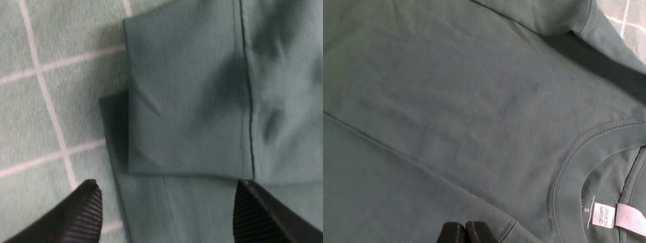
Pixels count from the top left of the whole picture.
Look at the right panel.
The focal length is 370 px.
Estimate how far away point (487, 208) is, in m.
0.32
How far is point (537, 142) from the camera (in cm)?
34.2
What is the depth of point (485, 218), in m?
0.32
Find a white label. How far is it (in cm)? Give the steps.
Pixel: (609, 216)
Endpoints: (592, 213), (614, 218)
Size in the image = √((614 − 592)² + (218 − 213)²) = 23 px
True size ≈ 2.1 cm
Distance from the camera = focal length × true size / size in the image = 370 × 2.1 / 23 = 33.8 cm
